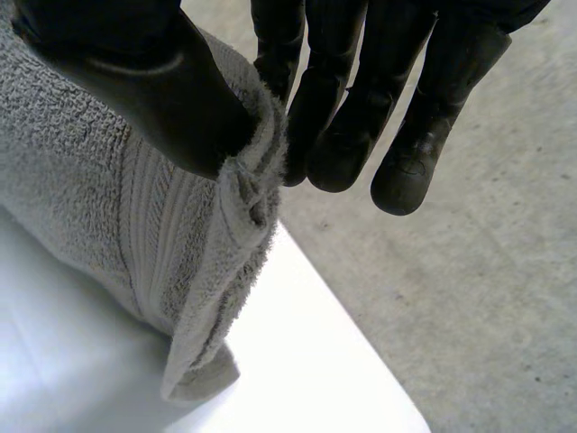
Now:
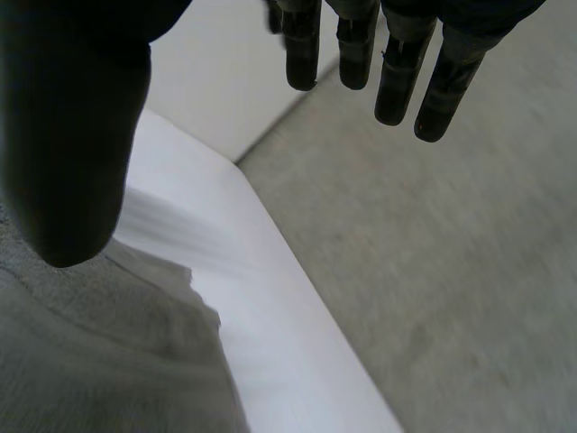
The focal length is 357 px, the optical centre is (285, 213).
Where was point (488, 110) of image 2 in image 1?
out of view
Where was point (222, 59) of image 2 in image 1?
out of view
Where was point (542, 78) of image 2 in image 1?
out of view
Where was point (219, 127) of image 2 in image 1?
out of view
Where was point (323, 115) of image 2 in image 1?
out of view
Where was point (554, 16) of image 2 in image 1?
out of view
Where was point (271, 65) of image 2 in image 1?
out of view
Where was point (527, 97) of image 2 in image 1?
out of view
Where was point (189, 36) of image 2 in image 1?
out of view
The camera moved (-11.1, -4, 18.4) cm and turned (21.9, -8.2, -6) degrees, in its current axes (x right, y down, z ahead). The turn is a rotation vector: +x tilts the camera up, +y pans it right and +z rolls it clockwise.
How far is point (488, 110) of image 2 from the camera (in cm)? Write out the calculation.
Same point in image 1: out of view, so can't triangulate
Estimated depth ~ 62.9 cm
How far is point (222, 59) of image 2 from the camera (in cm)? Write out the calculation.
Same point in image 1: out of view, so can't triangulate
Estimated depth ~ 72.1 cm
